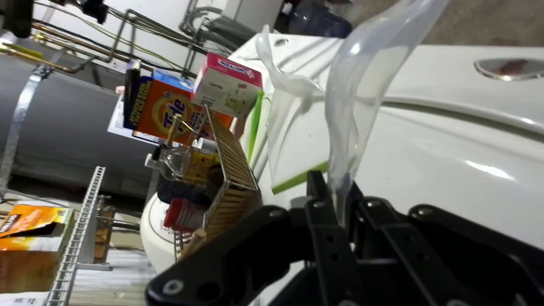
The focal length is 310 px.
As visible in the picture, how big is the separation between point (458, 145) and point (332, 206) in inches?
9.57

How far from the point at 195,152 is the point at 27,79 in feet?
3.199

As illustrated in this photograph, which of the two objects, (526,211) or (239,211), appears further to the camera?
(239,211)

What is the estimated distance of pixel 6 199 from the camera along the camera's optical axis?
3.959ft

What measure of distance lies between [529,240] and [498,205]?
0.112 ft

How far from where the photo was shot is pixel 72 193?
1351 millimetres

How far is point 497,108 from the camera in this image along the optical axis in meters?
0.300

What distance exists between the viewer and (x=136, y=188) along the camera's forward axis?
1.462 meters

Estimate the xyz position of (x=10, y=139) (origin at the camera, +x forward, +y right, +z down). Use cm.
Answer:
(115.7, -97.7, -6.0)

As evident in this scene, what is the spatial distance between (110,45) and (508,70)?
2219 millimetres

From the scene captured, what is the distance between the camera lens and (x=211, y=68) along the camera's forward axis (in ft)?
2.372

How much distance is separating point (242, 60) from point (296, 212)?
3.330 feet

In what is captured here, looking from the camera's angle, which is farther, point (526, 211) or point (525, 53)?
point (525, 53)

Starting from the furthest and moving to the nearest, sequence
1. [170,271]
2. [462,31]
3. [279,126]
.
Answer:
[462,31] > [279,126] > [170,271]

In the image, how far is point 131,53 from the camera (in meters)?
2.079

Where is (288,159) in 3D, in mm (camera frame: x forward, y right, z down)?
(568, 26, 7)

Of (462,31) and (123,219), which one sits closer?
(123,219)

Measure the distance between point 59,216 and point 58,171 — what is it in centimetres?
62.9

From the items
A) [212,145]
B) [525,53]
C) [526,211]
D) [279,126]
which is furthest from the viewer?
[212,145]

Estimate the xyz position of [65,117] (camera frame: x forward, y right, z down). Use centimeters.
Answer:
(122.1, -81.6, -15.0)

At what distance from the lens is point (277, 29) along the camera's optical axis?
7.184 feet

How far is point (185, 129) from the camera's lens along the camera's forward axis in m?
0.855

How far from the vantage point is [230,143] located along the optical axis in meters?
0.707
